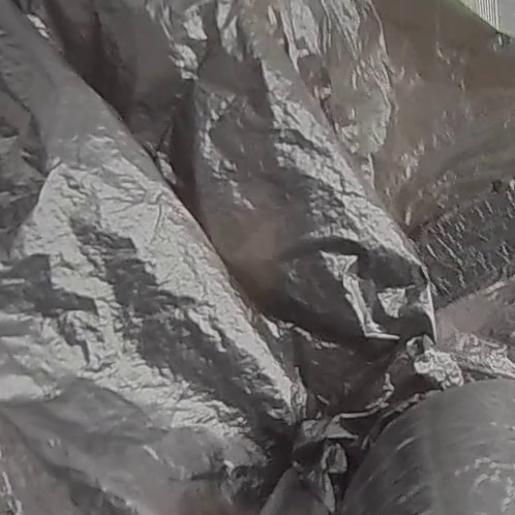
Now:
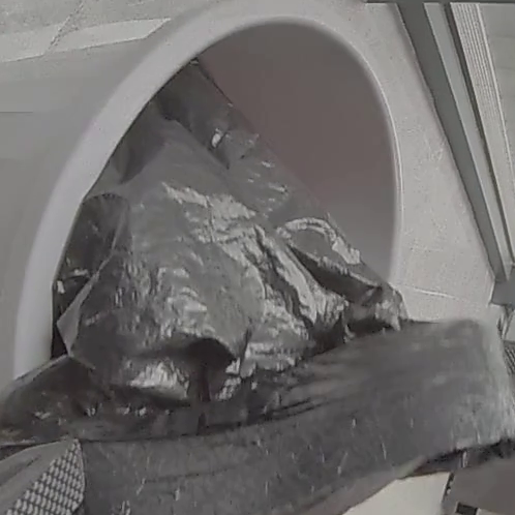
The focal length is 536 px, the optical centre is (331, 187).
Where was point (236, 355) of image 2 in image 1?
moved
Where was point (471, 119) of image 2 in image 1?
out of view
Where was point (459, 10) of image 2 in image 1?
out of view
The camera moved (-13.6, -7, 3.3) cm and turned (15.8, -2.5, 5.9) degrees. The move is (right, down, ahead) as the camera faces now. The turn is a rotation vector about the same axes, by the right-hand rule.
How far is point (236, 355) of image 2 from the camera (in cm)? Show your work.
Same point in image 1: it moved, so can't triangulate
Depth by eye ≈ 10.7 cm
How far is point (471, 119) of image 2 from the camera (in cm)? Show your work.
Same point in image 1: out of view, so can't triangulate
Depth by eye ≈ 112.0 cm
